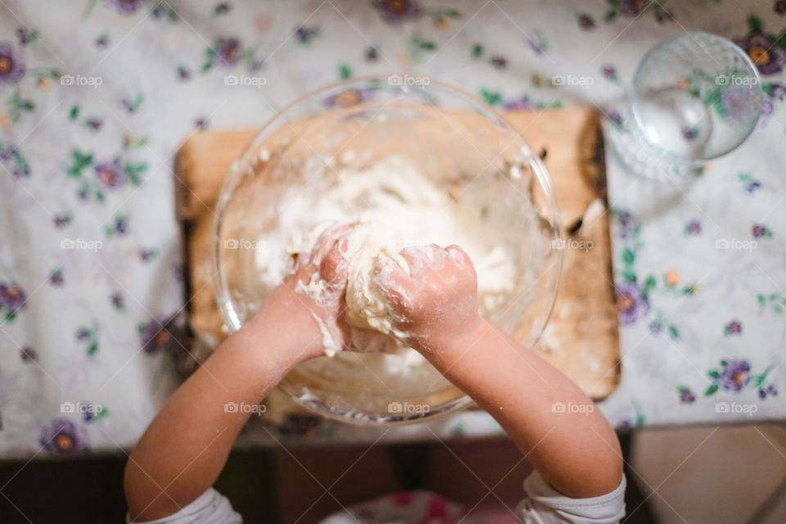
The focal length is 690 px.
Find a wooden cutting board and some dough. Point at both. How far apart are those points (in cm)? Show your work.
Wooden cutting board: at (575, 193), depth: about 52.3 cm
Dough: at (386, 232), depth: about 48.6 cm
Difference in the image plane: about 14.6 cm
Depth difference = 52.3 - 48.6 = 3.7 cm
Straight-line distance = sqrt(difference in the image plane^2 + depth difference^2) = sqrt(14.6^2 + 3.7^2) = 15.1 cm
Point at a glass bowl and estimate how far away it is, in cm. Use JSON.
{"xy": [445, 164], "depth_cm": 51.6}
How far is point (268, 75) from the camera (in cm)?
55.9
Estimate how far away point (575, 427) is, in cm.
44.7
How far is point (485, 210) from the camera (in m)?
0.50
